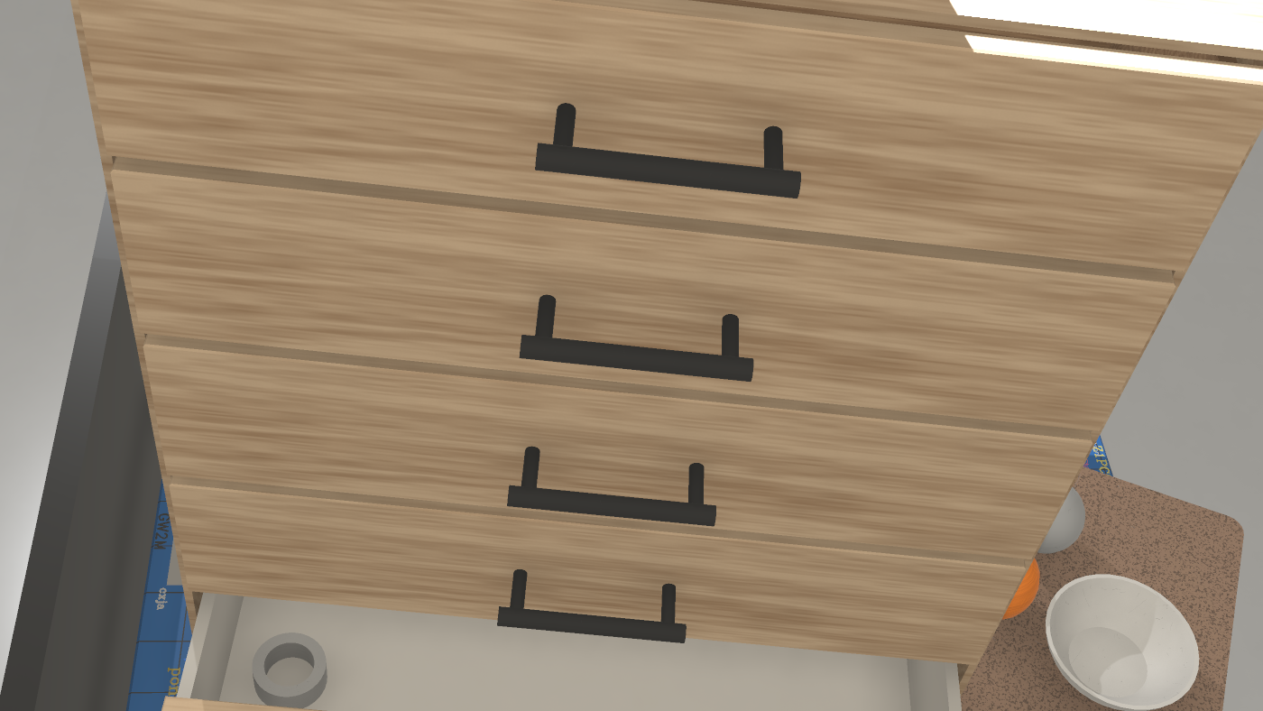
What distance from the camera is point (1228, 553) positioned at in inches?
47.80

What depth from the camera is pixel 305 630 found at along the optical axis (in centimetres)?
107.9

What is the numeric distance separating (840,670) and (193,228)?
0.577 metres

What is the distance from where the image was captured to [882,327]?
0.756 meters

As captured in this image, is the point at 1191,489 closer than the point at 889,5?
No

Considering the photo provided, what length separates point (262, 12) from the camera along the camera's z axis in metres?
0.633

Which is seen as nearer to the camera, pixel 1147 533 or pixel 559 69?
pixel 559 69

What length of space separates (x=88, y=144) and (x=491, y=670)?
148.9cm

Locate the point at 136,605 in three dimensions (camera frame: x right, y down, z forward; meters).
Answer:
(-0.367, 0.186, 1.192)

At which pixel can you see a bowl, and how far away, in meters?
(1121, 642), 1.147 meters

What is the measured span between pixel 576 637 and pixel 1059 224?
0.519 m

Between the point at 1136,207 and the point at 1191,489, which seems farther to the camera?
the point at 1191,489

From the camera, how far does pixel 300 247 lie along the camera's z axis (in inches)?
28.84

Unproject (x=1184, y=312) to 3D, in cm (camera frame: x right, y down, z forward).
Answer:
(79.4, -6.2, 231.1)

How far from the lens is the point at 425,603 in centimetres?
95.6

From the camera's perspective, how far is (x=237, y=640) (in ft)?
3.506

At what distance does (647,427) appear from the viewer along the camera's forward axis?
820mm

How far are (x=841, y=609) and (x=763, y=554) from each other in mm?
73
